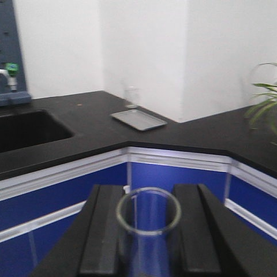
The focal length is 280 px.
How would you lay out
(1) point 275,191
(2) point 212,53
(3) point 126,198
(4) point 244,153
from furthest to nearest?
(2) point 212,53, (4) point 244,153, (1) point 275,191, (3) point 126,198

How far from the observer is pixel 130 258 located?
0.287 feet

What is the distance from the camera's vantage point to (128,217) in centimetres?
10.0

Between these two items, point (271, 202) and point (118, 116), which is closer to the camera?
point (271, 202)

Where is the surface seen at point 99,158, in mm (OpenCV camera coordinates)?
(-136, 71, 1018)

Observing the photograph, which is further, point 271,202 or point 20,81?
point 20,81

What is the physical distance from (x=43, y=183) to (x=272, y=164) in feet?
2.410

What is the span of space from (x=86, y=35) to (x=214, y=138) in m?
0.957

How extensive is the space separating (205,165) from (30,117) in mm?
835

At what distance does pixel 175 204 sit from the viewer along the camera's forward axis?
0.324 feet

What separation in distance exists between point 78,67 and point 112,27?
30.2 cm

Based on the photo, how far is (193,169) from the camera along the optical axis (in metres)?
1.065

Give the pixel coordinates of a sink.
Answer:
(8, 135)

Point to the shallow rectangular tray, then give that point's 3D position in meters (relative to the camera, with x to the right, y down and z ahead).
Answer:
[138, 120], at (0.001, -0.076, 1.221)

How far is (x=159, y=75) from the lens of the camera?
1257mm

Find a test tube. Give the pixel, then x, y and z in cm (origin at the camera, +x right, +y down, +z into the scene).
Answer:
[148, 216], at (0.4, 2.9, 10.8)

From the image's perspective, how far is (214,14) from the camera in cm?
112.6

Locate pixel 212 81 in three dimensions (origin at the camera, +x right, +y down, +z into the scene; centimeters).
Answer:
(32.9, -25.2, 124.5)

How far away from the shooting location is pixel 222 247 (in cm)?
7.9

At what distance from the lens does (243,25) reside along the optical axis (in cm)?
124.0
